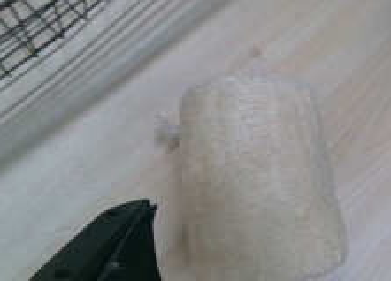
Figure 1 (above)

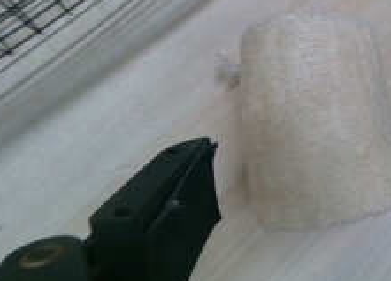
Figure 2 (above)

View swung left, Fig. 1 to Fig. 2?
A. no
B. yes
B.

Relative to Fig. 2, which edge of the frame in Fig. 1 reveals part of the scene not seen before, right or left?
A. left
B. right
B.

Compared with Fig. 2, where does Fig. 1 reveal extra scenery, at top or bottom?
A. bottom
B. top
B.

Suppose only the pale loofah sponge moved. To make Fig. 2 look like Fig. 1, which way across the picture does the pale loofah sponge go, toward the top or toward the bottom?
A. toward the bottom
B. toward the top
A.

